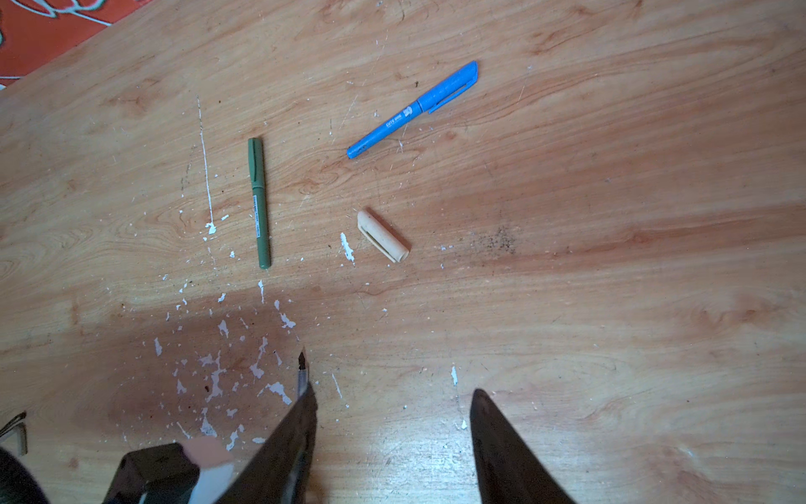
In an image editor, if I drag the green pen located at (256, 148) horizontally until it overlaps the gripper, which direction, left or right, do I drag?

right

With pixel x growing to the right, is the blue pen located at (463, 79)'s x-coordinate larger or smaller than the gripper's in the camera image?

larger

If the arm jogs its gripper a bit to the right in the camera image, does that move it toward or away from the green pen located at (256, 148)?

away from

